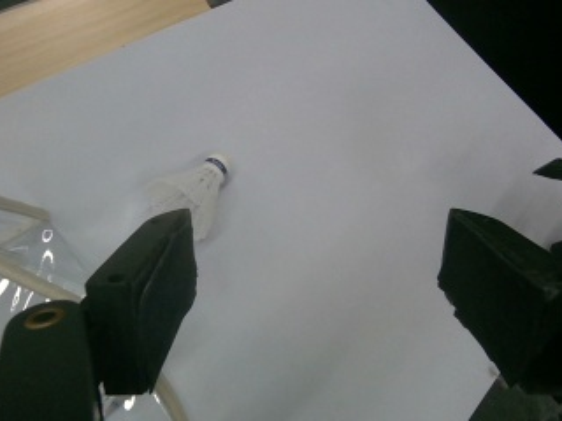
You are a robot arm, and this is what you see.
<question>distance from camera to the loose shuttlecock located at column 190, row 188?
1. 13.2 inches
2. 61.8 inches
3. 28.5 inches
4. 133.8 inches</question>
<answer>1. 13.2 inches</answer>
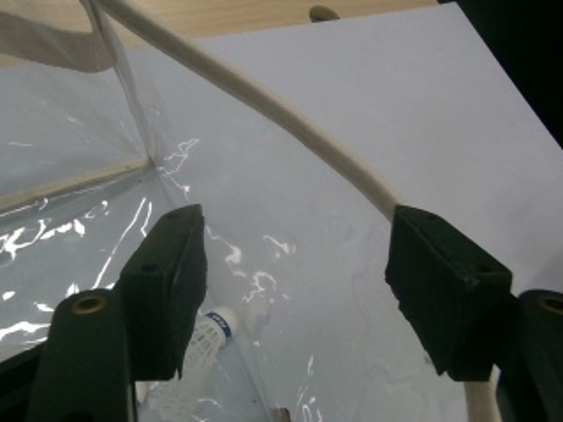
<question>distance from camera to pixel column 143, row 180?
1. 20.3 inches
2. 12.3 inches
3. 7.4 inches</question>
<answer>2. 12.3 inches</answer>
